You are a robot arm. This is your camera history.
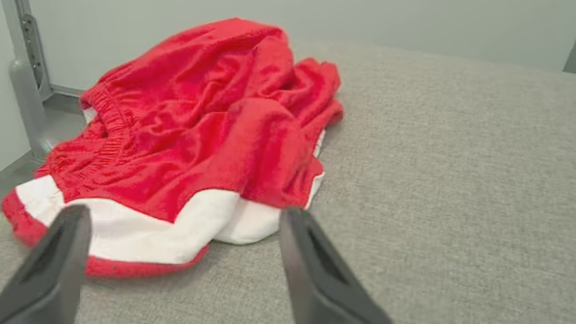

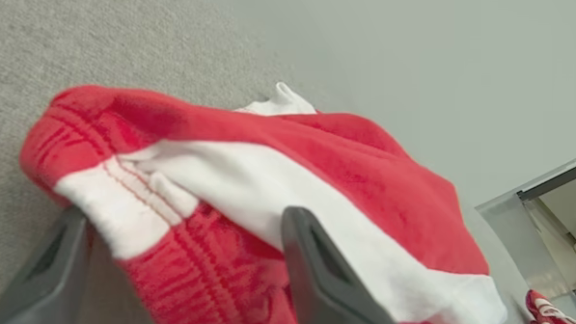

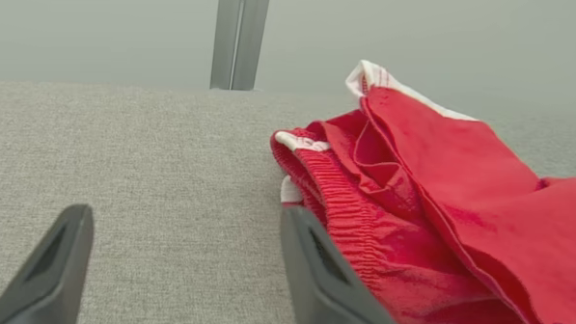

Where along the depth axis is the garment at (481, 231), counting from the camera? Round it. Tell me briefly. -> Its depth is about 8 in.
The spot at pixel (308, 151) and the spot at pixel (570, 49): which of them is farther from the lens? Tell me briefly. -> The spot at pixel (570, 49), by depth.
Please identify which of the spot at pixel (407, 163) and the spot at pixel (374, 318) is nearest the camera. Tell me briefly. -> The spot at pixel (374, 318) is nearer.
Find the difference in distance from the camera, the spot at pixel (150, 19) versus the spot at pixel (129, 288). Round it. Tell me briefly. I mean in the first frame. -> Just about 26 in.
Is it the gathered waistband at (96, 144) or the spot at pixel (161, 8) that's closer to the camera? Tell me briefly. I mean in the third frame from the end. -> The gathered waistband at (96, 144).
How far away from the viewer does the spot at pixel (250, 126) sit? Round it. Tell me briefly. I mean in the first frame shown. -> Close to 10 in.
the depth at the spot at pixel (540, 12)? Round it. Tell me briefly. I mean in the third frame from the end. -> I'd estimate 29 in.
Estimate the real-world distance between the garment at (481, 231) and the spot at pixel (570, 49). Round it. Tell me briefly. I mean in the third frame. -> approx 31 in
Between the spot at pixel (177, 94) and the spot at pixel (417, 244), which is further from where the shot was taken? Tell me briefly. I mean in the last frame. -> It would be the spot at pixel (177, 94).
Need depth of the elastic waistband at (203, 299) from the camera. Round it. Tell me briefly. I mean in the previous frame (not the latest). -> The camera is 4 in from the elastic waistband at (203, 299).
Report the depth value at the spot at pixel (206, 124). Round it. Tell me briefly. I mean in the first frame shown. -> 12 in.
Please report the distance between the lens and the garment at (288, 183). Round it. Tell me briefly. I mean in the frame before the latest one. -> The garment at (288, 183) sits about 5 in away.
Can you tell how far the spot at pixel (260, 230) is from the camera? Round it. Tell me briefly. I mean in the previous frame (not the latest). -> The spot at pixel (260, 230) sits about 4 in away.
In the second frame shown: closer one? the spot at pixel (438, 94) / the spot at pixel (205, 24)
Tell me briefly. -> The spot at pixel (205, 24) is the nearer one.
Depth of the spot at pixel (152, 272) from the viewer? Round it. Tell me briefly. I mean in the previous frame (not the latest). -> The camera is 4 in from the spot at pixel (152, 272).
